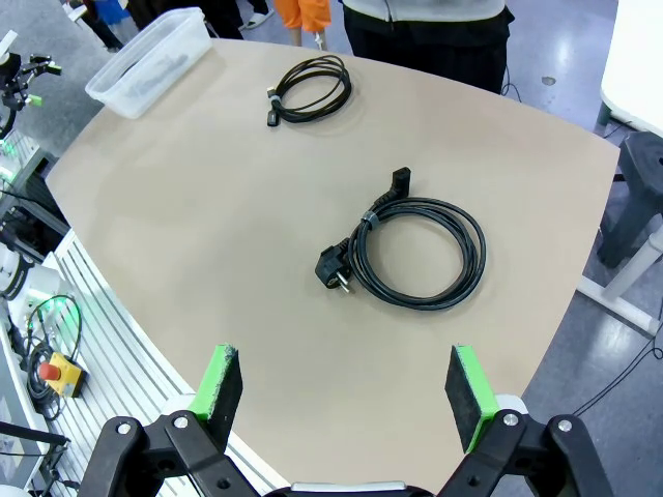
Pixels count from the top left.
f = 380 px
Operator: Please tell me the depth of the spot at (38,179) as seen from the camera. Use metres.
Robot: 1.821
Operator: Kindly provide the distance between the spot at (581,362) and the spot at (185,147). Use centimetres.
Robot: 130.8
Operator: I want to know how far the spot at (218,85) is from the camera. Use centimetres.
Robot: 73.2
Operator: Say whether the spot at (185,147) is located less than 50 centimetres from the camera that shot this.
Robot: nope
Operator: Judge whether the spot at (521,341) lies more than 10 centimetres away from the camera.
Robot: yep
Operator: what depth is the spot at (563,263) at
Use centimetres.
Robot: 37.7
